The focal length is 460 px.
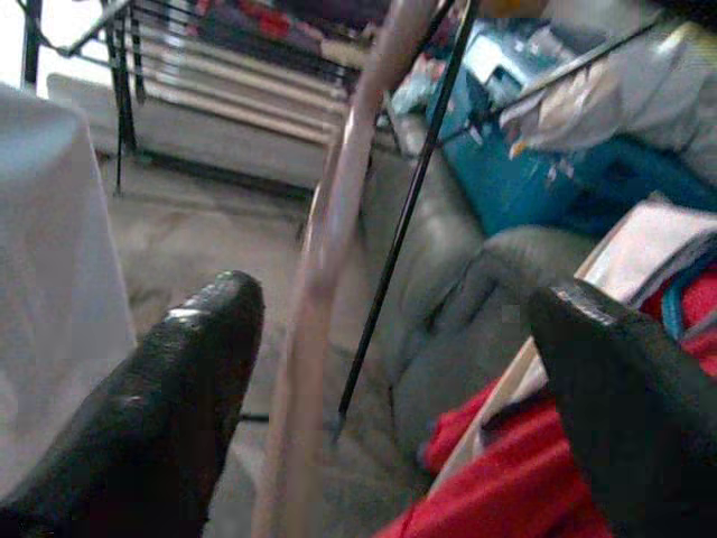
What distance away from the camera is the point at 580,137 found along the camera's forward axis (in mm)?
662

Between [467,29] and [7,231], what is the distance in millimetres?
624

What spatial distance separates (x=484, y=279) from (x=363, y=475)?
43.1 cm

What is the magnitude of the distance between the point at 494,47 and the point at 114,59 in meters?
0.82

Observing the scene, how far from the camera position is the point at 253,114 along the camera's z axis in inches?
47.57

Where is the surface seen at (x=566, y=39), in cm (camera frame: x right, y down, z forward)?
(40.3, -43.8, 87.6)

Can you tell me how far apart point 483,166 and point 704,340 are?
2.306 ft

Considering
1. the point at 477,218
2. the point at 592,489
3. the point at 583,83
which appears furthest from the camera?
the point at 477,218

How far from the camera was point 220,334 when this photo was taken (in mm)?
75

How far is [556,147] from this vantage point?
699 millimetres

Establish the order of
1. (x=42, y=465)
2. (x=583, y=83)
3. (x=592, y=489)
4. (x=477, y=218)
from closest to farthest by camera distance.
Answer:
1. (x=42, y=465)
2. (x=592, y=489)
3. (x=583, y=83)
4. (x=477, y=218)

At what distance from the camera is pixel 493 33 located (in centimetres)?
97.8

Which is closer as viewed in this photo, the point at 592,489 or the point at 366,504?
the point at 592,489

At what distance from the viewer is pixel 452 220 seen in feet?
2.81

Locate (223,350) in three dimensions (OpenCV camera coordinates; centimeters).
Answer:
(-2.3, 1.4, 7.6)

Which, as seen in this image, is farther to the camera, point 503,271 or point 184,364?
point 503,271

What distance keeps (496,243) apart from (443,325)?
0.638 ft

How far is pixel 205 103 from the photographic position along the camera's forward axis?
45.94 inches

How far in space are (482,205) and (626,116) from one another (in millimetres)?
288

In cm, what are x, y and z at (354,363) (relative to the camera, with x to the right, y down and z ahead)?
(-1.0, 19.2, 87.6)

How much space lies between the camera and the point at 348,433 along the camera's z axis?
884 millimetres

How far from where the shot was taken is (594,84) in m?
0.62

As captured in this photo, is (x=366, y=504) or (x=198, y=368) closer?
(x=198, y=368)
